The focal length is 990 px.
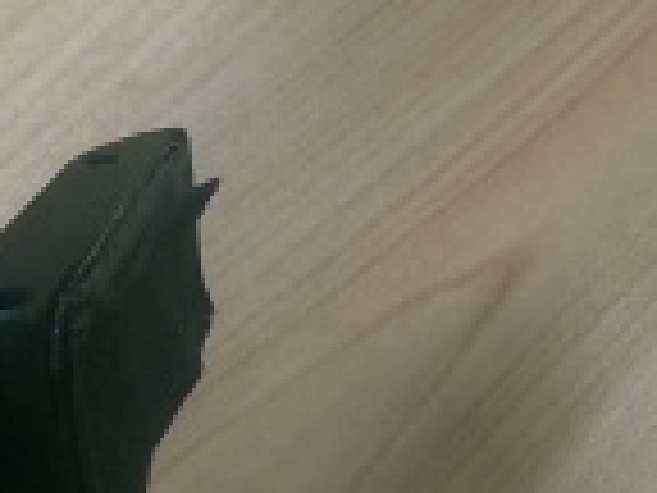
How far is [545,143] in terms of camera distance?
145 mm

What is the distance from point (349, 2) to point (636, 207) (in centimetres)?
5.3

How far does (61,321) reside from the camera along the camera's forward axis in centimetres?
7.5

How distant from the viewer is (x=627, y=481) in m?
0.13

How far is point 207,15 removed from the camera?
149 millimetres

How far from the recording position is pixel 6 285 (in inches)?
3.06

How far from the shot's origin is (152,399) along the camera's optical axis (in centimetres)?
8.9

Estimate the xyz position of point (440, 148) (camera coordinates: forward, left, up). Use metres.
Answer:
(0.144, -0.017, 0.014)

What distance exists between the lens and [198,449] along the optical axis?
0.438 ft

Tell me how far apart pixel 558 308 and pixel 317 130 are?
0.04 metres

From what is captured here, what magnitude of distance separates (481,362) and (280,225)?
34 millimetres

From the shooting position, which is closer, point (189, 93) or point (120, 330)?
point (120, 330)

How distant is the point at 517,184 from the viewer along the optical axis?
5.63 inches

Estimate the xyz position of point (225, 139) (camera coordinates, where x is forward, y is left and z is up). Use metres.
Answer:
(0.144, 0.014, 0.015)

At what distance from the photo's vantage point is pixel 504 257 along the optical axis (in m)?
0.14

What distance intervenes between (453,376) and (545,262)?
0.83 inches

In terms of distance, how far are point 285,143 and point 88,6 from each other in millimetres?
36

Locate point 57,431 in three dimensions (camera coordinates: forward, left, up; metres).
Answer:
(0.076, 0.020, -0.014)

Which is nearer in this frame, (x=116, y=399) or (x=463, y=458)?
(x=116, y=399)

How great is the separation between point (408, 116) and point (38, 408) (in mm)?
84
